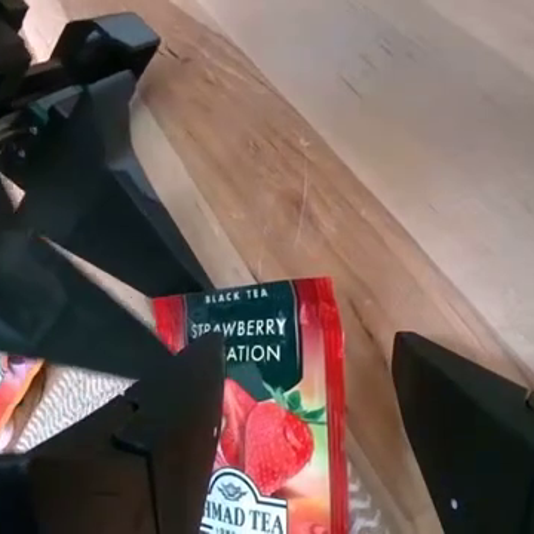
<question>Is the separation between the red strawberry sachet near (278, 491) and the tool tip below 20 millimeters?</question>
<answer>No.</answer>
